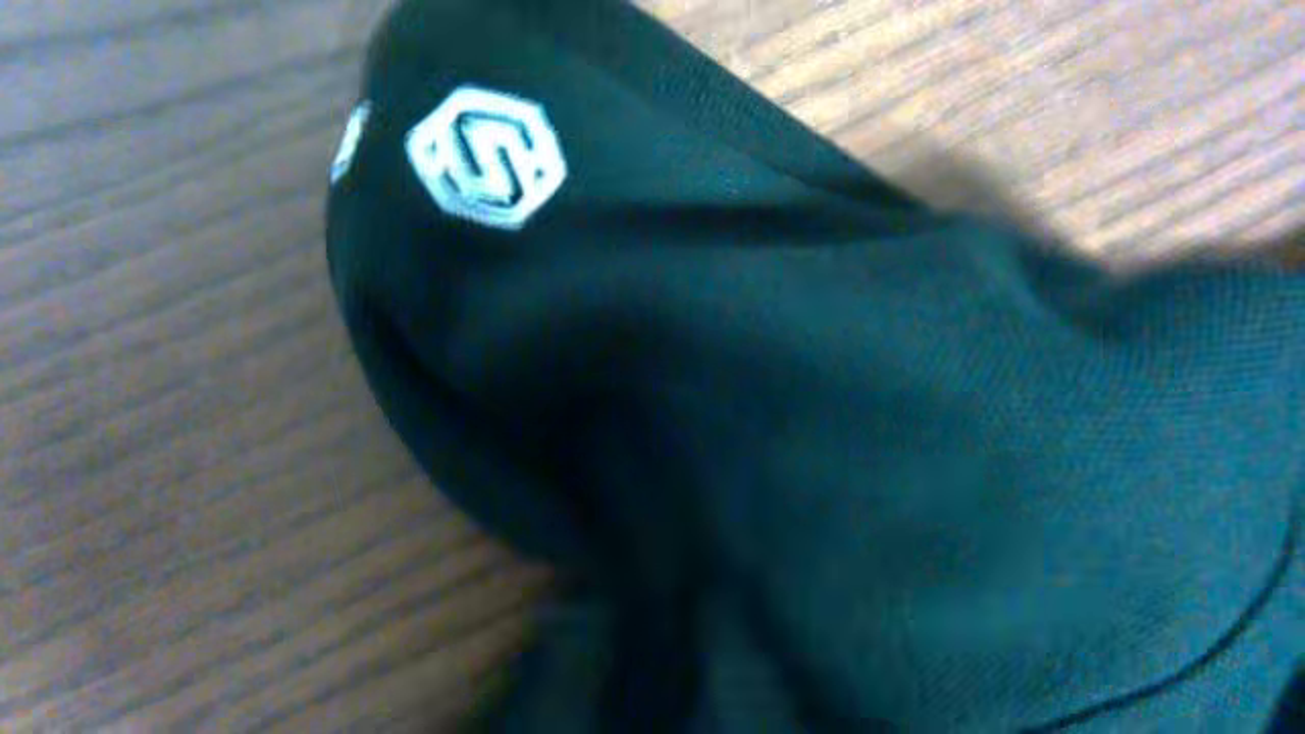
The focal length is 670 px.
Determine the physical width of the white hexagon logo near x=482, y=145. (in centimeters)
2.0 centimeters
